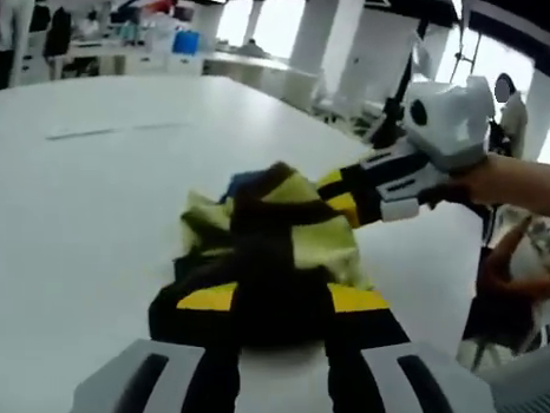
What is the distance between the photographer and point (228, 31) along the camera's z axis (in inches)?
197.25

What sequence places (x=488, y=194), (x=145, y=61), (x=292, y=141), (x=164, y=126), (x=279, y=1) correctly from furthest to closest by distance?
(x=279, y=1), (x=145, y=61), (x=292, y=141), (x=164, y=126), (x=488, y=194)

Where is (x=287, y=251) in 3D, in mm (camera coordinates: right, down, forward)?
(8, 30, 164)

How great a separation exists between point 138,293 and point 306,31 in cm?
478.0

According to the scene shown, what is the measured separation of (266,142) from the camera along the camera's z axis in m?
0.484

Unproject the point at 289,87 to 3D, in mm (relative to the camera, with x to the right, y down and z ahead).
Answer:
(204, -1658, 3242)

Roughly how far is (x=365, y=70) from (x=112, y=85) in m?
4.802

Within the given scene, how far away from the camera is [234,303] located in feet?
0.306

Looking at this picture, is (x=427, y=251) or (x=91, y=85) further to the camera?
(x=91, y=85)

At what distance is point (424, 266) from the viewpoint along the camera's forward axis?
0.273m

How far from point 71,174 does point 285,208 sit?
0.924 feet

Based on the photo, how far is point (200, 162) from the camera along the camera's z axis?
1.165ft

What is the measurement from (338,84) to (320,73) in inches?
43.93

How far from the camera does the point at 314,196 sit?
190 millimetres

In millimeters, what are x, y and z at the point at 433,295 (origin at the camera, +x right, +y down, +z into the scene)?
(177, 106, 230)

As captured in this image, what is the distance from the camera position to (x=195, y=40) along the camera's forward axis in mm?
2037

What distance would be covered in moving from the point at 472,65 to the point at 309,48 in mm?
3342

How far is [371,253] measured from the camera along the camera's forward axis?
0.900 ft

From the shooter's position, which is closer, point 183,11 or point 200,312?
point 200,312

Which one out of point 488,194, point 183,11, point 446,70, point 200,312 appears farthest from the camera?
point 183,11

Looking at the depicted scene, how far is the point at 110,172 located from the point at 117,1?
6.442 meters

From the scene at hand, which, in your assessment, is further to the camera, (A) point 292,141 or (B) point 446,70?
(B) point 446,70

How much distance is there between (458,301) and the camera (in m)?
0.226
